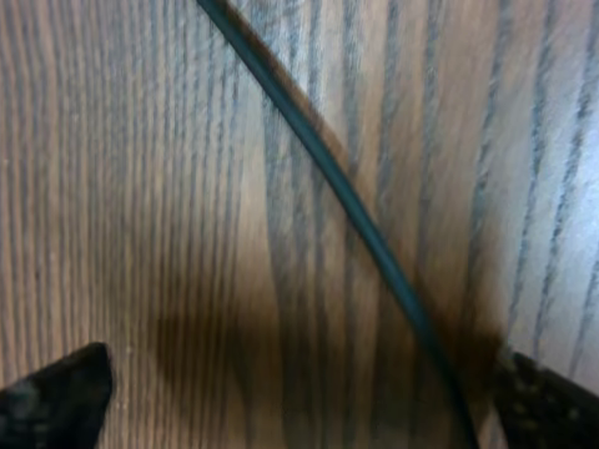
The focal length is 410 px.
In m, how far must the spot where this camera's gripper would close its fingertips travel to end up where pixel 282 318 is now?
0.014

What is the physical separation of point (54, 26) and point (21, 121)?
1.01 inches

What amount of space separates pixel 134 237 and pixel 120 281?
0.014 meters

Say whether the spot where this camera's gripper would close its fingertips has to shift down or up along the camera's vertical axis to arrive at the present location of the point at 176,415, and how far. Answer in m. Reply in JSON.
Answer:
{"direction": "down", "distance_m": 0.022}

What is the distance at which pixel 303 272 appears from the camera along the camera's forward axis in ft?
0.326

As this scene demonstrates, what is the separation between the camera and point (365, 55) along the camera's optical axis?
84 millimetres

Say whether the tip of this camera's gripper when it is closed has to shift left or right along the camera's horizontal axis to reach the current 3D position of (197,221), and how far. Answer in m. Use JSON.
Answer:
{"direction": "left", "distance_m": 0.027}

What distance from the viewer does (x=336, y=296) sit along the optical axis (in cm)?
9.9

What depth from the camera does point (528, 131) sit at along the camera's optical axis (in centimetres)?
8.1

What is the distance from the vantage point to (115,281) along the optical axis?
0.111m

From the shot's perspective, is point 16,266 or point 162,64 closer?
point 162,64

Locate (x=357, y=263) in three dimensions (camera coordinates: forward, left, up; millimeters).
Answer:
(96, -14, -9)

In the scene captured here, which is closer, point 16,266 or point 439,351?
point 439,351

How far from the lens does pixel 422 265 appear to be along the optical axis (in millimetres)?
93

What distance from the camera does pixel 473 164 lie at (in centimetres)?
8.5

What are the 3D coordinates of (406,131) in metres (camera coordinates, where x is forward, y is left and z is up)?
(0.086, -0.023, 0.020)

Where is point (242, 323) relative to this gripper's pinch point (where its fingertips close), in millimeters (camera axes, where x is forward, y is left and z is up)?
(12, 16, 8)

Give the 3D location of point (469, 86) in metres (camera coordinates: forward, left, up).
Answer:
(0.081, -0.035, 0.028)

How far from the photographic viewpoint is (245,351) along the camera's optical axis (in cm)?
10.9

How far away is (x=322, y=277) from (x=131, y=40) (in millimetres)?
71

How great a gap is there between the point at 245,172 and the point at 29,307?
80mm

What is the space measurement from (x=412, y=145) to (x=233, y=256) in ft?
0.165

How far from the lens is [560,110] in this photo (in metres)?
0.079

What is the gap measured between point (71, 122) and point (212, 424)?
0.091 m
